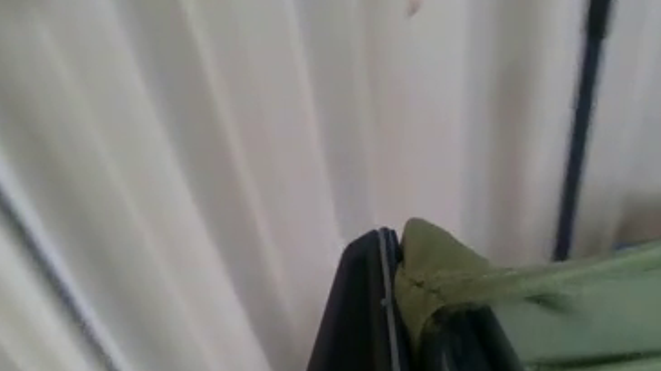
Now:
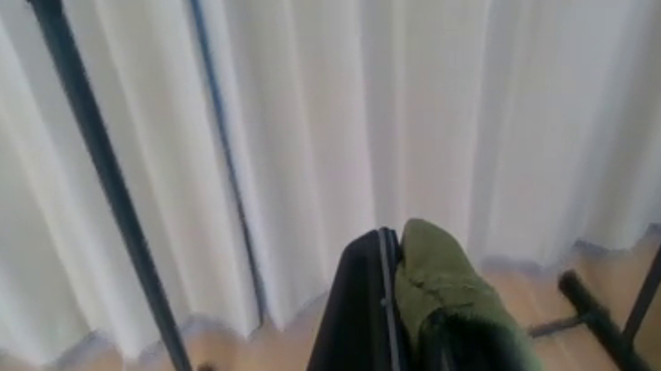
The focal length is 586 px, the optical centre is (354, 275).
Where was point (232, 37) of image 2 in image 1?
[52, 219]
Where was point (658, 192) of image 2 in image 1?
[541, 246]
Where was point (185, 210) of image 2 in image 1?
out of view
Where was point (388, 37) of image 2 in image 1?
[226, 174]
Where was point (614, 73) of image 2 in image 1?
[465, 159]
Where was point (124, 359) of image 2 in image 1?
out of view
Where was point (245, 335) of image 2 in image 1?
out of view
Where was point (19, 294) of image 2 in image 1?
out of view
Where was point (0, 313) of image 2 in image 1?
out of view
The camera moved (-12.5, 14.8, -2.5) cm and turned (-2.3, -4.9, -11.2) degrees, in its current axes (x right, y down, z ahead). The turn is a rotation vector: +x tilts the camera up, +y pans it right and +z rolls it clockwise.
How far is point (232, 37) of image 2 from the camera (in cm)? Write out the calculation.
In image 1: (52, 219)
Lens distortion: small
Without the rotation = (52, 219) rotated by (2.3, 4.9, 11.2) degrees = (129, 147)
Shift in y = 147 - 37 = 110 px
Pixels from centre = 147 - 275 = -128 px
Depth = (focal length * move down - pixels from centre * move ahead) / shift = (586 * 14.8 - (-128) * (-2.5)) / 110 = (8672.8 - 320) / 110 = 8352.8 / 110 = 75.9 cm
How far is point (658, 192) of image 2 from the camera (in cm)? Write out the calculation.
In image 1: (541, 246)
Lens distortion: small
Without the rotation = (541, 246) rotated by (2.3, 4.9, 11.2) degrees = (602, 264)
Shift in y = 264 - 192 = 72 px
Pixels from centre = 264 - 275 = -11 px
Depth = (focal length * move down - pixels from centre * move ahead) / shift = (586 * 14.8 - (-11) * (-2.5)) / 72 = (8672.8 - 27.5) / 72 = 8645.3 / 72 = 120.1 cm
